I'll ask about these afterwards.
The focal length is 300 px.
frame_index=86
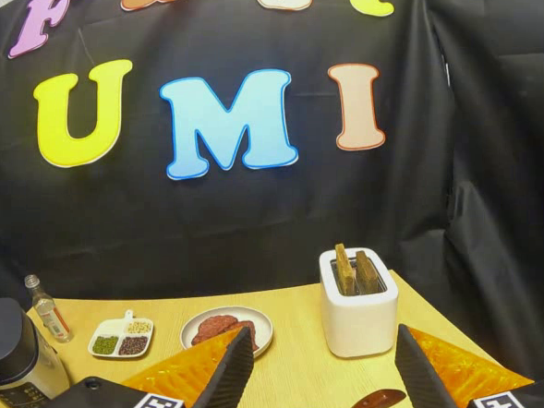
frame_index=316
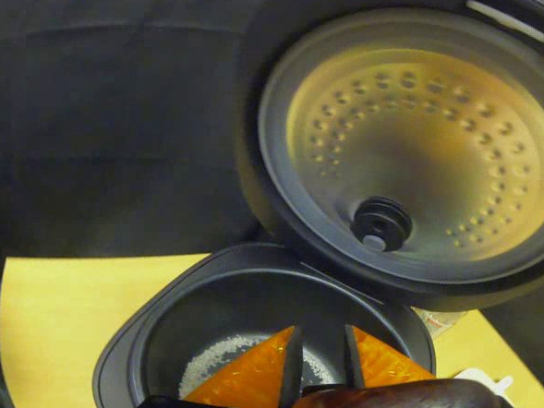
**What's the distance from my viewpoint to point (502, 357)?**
I'd say 16.5 inches.

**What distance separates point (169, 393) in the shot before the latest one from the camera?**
Around 3.1 inches.

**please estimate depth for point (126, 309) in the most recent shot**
15.6 inches.

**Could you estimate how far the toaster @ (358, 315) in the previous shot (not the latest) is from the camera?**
16.8 inches from the camera.

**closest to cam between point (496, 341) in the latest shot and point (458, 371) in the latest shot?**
Point (458, 371) in the latest shot is nearer the lens.

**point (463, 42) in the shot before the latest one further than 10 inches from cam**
yes

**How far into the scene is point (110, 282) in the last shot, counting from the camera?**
It's 16.8 inches away.

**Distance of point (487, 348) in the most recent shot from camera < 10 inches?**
no

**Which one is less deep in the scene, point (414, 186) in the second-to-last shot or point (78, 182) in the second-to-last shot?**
Looks like point (78, 182) in the second-to-last shot.

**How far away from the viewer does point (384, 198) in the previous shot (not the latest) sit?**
Roughly 36.1 inches from the viewpoint.

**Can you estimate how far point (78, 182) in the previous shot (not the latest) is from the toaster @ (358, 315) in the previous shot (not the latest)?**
Straight line: 31.7 inches.

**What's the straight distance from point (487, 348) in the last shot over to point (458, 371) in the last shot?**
Approximately 5.0 inches.

